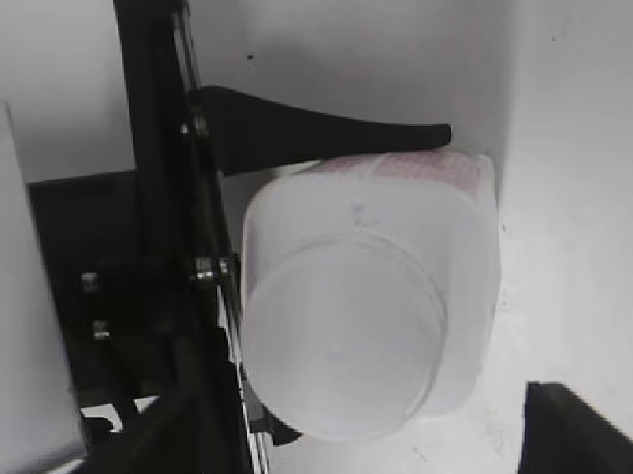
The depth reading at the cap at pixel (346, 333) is 5 inches.
